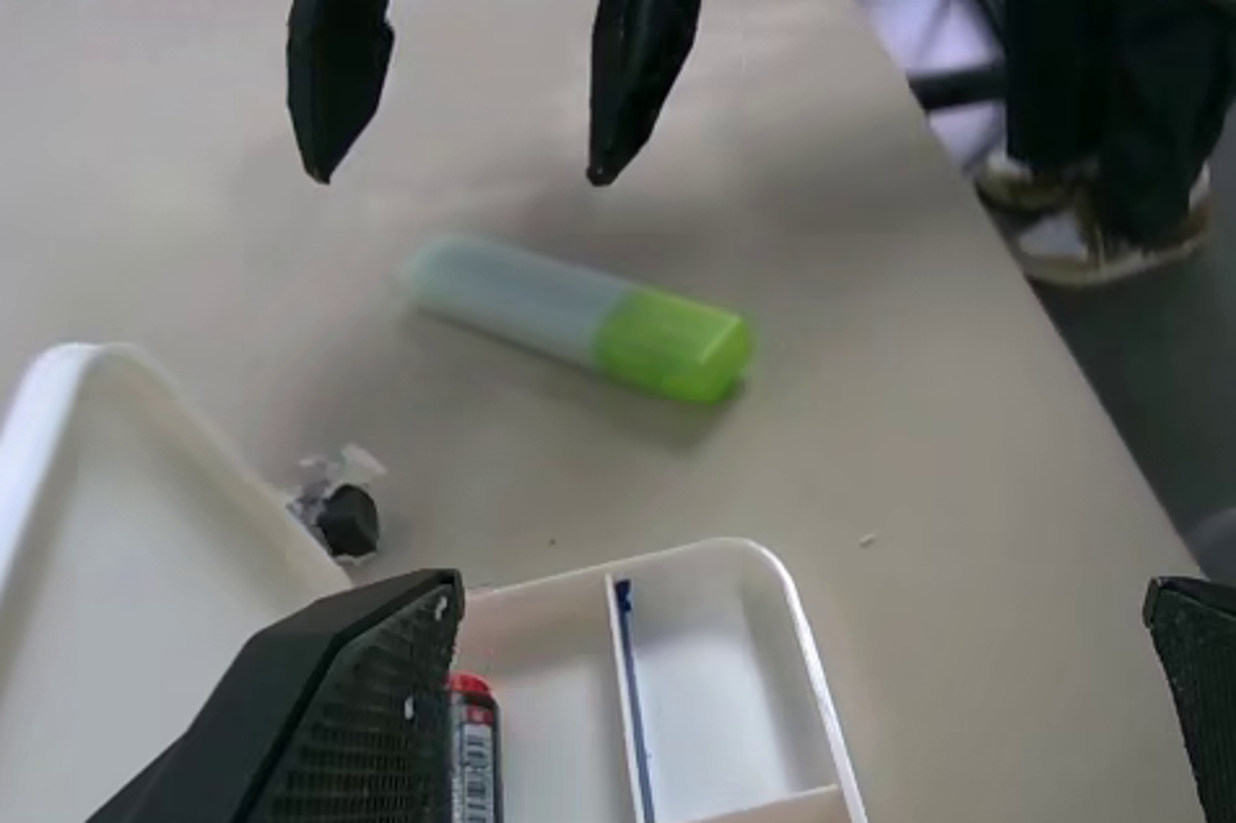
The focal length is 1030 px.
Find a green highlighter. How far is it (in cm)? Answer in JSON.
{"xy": [681, 349], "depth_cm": 25.3}
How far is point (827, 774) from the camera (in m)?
0.189
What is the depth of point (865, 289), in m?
0.279
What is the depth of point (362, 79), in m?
0.245
